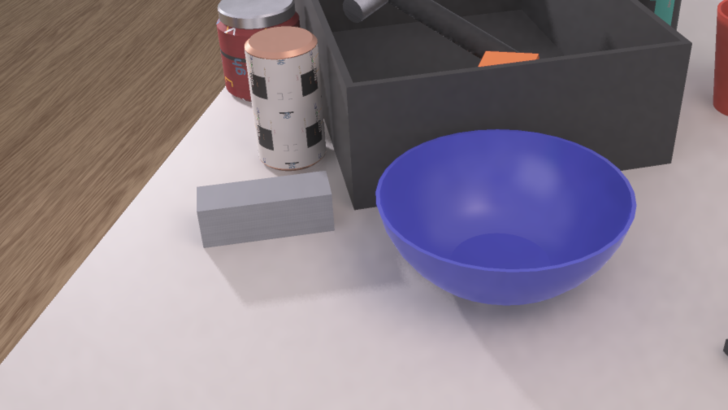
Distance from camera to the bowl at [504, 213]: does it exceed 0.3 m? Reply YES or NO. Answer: YES
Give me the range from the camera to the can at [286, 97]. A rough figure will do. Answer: approximately 0.78 m
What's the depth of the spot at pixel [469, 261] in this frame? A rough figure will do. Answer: approximately 0.69 m
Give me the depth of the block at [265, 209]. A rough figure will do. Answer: approximately 0.72 m
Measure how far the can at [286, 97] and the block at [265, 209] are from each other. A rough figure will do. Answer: approximately 0.12 m
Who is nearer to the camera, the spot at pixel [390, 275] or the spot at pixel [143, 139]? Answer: the spot at pixel [390, 275]
